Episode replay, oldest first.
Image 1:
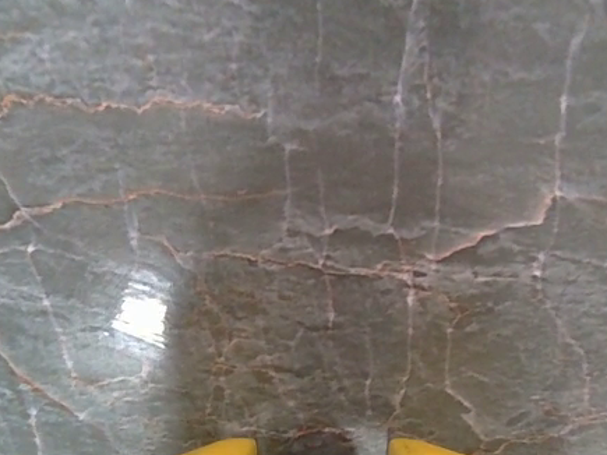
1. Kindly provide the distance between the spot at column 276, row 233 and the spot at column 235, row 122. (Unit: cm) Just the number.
1.7
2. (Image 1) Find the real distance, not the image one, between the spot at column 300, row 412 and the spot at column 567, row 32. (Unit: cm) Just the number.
6.8
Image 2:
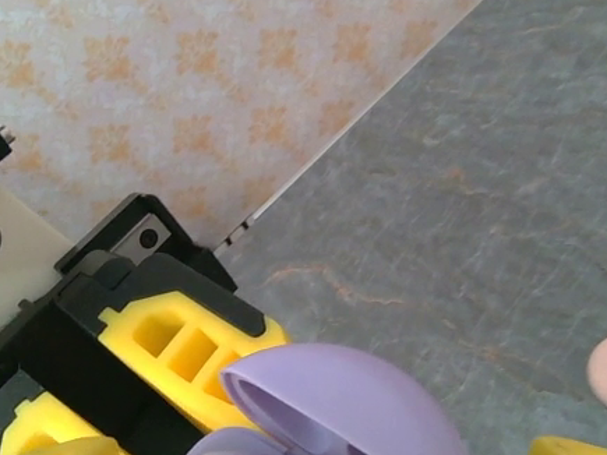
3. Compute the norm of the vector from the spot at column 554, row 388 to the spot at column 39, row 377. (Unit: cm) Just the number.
31.4
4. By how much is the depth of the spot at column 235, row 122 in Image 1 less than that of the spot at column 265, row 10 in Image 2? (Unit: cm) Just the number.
54.6
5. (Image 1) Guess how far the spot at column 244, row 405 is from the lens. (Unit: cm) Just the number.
8.9
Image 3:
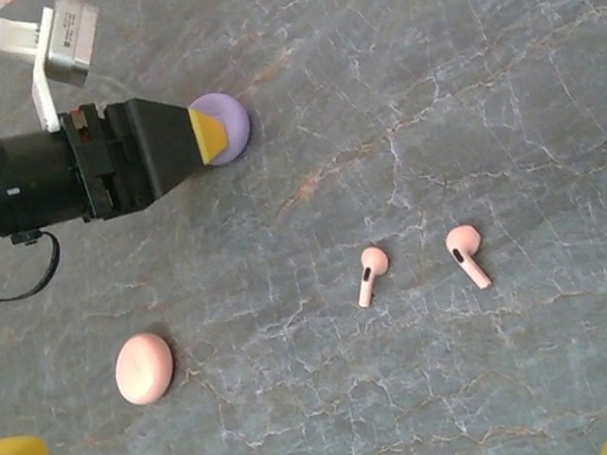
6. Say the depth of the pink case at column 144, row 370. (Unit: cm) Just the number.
37.2
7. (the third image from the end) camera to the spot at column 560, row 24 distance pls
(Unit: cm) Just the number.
6.9
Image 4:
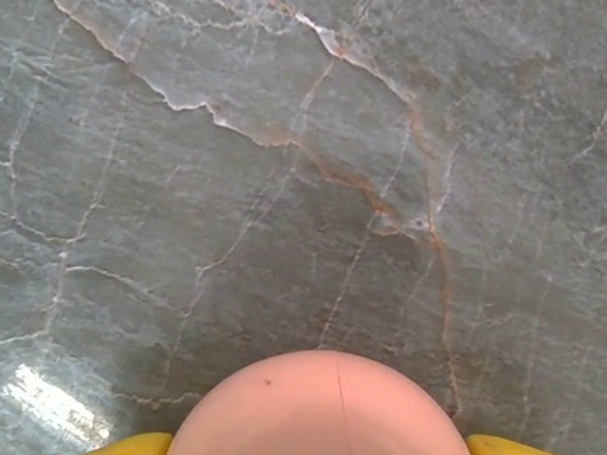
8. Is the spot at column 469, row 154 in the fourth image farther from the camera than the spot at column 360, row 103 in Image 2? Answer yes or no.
No.
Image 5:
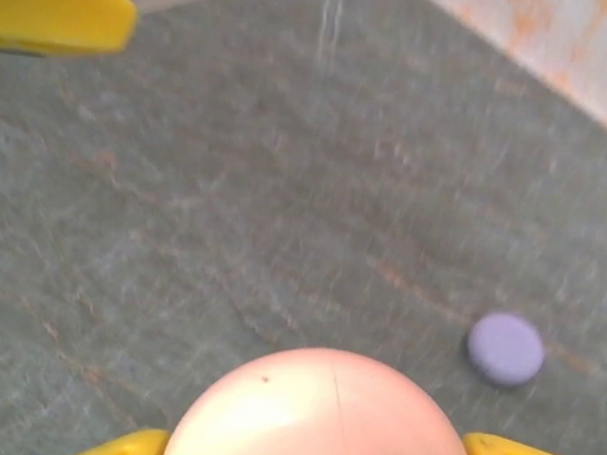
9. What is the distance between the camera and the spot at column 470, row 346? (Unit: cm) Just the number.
35.1
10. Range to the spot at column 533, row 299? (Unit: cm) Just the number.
39.4
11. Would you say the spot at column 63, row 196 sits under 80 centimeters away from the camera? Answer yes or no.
Yes.
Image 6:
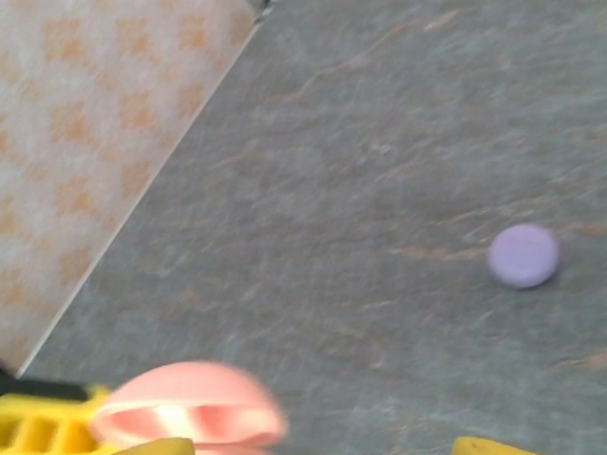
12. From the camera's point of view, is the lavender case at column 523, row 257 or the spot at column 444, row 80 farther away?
spot at column 444, row 80
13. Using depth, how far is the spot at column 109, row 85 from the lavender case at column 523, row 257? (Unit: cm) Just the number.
56.6
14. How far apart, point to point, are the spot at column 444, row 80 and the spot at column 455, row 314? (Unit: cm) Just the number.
25.4
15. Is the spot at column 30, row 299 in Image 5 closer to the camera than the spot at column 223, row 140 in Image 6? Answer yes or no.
Yes.
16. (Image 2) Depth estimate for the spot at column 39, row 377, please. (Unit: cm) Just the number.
13.6
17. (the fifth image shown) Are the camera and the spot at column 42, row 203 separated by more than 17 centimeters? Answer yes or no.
Yes.
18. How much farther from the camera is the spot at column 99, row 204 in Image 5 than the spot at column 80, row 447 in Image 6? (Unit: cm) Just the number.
25.8
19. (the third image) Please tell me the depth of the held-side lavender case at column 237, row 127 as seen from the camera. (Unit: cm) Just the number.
37.5
